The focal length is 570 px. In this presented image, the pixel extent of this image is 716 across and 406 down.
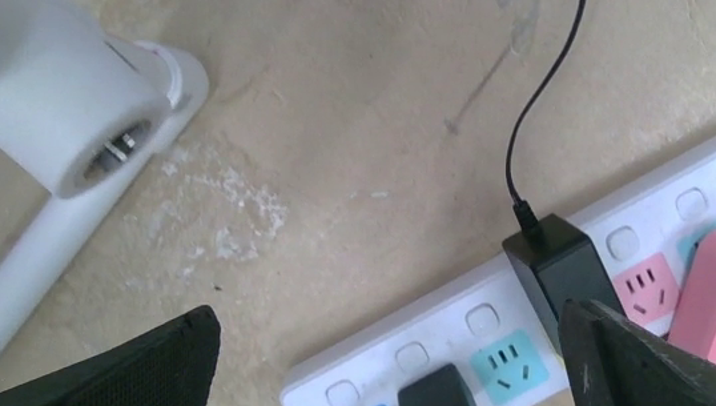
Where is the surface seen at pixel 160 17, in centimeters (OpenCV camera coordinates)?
(-9.9, -9.4, 30.7)

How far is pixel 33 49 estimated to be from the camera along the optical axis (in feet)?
0.462

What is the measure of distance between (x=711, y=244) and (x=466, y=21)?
6.70 inches

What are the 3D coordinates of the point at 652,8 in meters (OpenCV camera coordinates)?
(0.161, -0.106, 0.295)

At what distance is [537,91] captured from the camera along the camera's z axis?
0.304 m

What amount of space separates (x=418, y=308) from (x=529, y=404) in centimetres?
8.0

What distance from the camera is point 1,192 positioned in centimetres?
32.4

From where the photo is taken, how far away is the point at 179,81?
0.862 feet

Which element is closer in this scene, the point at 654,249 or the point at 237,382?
the point at 654,249

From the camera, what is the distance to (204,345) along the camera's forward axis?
13.9 cm

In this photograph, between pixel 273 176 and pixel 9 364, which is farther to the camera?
pixel 9 364

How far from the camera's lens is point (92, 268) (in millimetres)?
328

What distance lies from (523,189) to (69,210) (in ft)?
0.768

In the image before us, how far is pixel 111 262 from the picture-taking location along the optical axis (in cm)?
32.7

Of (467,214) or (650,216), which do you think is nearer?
(650,216)

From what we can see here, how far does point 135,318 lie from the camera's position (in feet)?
1.089
